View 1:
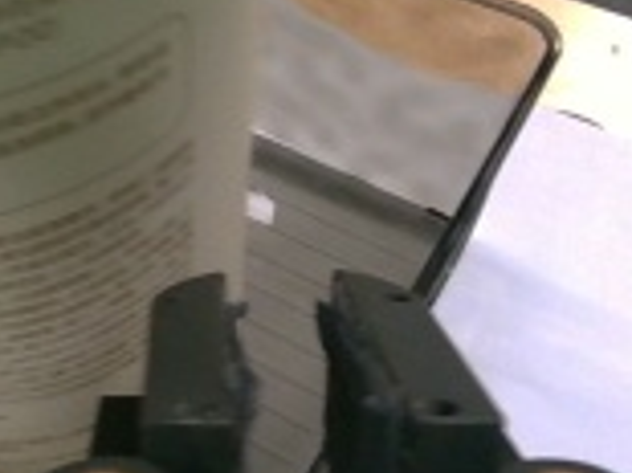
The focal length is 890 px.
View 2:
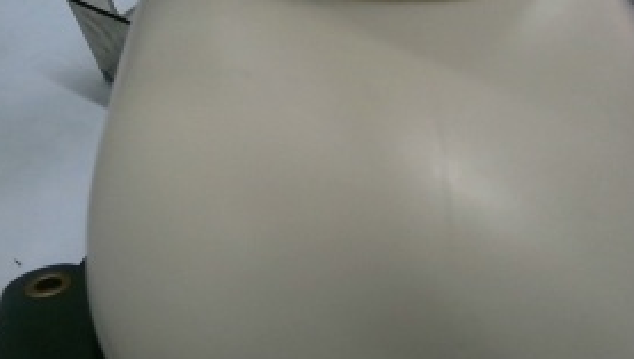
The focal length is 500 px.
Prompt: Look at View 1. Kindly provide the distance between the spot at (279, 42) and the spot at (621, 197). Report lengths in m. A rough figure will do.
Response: 0.11 m

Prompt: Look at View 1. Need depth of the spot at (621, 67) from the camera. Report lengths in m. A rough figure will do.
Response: 0.34 m

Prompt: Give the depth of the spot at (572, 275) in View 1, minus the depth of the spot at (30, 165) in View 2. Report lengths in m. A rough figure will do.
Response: -0.06 m

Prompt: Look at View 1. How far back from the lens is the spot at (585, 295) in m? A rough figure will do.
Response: 0.26 m

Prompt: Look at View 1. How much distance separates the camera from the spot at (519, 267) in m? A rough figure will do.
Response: 0.26 m

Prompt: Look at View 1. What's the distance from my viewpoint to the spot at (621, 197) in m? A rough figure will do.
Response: 0.28 m

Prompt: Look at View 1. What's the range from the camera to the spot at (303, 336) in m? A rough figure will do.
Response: 0.24 m

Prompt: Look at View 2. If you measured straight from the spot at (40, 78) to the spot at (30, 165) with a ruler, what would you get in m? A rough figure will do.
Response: 0.09 m

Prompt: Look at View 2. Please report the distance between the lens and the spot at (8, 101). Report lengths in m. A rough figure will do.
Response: 0.36 m

